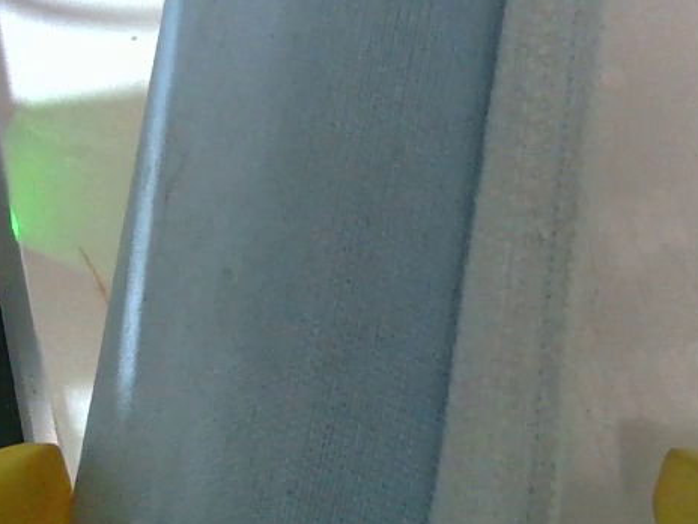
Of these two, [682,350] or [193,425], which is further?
[682,350]

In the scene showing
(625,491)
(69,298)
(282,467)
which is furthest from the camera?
(69,298)

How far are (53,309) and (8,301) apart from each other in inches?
0.52

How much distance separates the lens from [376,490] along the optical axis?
78mm

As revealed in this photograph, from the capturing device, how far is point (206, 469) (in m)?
0.080

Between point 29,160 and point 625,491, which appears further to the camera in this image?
point 29,160

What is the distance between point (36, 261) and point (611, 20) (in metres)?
0.137

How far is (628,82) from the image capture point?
11.5 centimetres

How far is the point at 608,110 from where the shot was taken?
116 mm

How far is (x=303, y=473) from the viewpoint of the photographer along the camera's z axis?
7.7cm

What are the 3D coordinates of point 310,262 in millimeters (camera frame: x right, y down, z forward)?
(-5, 0, 81)

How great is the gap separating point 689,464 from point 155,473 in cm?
7.7

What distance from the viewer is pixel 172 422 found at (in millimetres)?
83

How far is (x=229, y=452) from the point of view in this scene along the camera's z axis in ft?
0.260

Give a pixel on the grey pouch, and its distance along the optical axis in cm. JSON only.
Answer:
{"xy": [313, 280], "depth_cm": 8.1}

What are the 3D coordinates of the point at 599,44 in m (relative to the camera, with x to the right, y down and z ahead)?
(0.050, -0.043, 0.116)

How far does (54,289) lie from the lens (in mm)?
137
